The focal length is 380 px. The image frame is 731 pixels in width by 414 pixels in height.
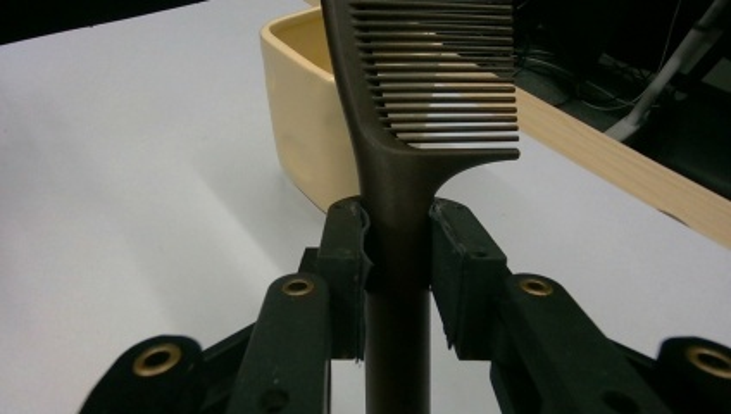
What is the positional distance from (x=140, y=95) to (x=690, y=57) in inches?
60.77

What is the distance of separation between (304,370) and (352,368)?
0.159 m

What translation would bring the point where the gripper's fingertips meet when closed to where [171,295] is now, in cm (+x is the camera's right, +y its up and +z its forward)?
(-12.2, -4.6, 10.7)

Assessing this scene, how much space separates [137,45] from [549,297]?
0.477 meters

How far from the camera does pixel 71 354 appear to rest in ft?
0.640

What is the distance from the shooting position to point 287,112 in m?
0.220

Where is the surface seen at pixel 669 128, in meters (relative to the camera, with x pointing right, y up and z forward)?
(0.612, 0.156, 0.746)

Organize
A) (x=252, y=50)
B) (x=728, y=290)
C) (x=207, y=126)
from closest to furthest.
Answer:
(x=728, y=290), (x=207, y=126), (x=252, y=50)

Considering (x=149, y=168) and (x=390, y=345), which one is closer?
(x=390, y=345)

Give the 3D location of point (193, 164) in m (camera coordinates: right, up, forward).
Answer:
(-0.133, 0.032, 0.291)

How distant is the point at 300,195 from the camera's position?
27.6cm

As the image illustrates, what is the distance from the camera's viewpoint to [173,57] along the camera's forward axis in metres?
0.393

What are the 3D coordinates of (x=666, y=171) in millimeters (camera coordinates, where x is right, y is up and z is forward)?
(279, 32, 344)

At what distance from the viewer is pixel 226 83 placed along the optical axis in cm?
36.6

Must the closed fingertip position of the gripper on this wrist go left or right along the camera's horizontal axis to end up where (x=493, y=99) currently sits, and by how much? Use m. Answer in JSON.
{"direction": "right", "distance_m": 0.022}

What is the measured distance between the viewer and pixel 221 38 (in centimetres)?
42.4

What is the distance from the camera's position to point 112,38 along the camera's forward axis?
0.408 m

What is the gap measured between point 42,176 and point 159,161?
3.19 inches

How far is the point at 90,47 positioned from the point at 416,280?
1.536ft

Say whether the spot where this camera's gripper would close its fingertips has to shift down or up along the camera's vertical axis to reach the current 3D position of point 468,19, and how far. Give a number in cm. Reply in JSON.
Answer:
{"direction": "up", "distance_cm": 5.2}

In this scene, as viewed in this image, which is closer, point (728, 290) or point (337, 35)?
point (337, 35)

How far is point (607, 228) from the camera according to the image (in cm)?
26.6

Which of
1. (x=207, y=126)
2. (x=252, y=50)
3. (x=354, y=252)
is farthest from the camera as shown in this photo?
(x=252, y=50)

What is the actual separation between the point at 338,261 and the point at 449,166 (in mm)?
36

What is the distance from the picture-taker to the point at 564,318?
6.1cm

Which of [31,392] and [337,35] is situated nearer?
[337,35]

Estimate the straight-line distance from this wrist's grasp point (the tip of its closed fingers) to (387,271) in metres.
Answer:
0.022
